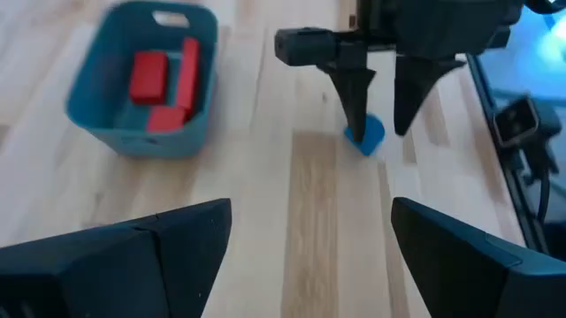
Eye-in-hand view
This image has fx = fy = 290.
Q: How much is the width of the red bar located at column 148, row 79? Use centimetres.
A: 3.4 cm
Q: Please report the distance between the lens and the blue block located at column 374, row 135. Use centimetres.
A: 28.1 cm
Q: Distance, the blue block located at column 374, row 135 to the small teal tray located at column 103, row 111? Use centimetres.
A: 25.8 cm
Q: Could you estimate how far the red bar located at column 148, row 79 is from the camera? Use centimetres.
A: 29.1 cm
